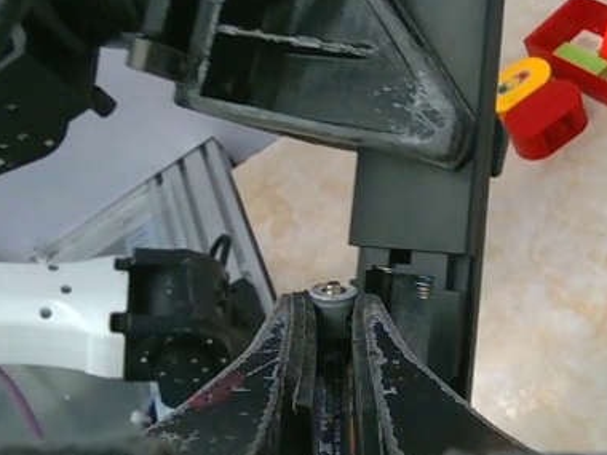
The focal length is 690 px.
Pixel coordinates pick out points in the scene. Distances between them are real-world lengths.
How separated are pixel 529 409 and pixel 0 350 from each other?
329 millimetres

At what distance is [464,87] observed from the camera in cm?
16.8

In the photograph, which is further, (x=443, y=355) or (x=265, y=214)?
(x=265, y=214)

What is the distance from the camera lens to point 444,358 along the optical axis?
0.543 ft

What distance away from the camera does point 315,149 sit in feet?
2.21

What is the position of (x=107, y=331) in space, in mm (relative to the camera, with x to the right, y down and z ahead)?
(-117, 62, 426)

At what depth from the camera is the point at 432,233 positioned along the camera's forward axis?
0.17m

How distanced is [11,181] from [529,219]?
52.0 cm

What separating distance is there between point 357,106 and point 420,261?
43 mm

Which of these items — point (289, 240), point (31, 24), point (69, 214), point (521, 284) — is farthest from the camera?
point (69, 214)

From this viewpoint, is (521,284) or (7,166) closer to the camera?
(7,166)

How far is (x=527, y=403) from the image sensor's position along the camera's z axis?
437 mm

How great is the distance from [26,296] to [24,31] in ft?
0.67

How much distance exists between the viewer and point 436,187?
17.0 cm

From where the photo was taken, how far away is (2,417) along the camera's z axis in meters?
0.67

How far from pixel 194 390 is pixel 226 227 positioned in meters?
0.24

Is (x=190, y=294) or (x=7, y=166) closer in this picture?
(x=7, y=166)

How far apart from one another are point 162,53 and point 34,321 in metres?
0.27

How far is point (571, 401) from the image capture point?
1.387ft

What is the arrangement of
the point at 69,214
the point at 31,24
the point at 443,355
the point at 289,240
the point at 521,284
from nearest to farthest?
the point at 443,355
the point at 31,24
the point at 521,284
the point at 289,240
the point at 69,214

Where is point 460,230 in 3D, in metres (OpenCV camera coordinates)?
(0.038, 0.001, 0.165)

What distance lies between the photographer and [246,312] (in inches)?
23.44

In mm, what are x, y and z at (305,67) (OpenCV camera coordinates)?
(1, -44, 189)
